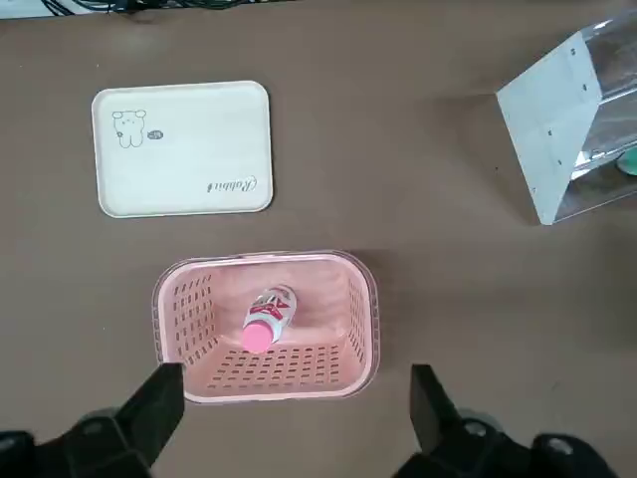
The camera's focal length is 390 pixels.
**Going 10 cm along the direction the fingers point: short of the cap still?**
yes

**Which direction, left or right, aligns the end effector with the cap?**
left

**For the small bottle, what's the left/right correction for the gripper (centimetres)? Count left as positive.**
+6.3

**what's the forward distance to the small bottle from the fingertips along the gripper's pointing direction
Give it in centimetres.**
35.2

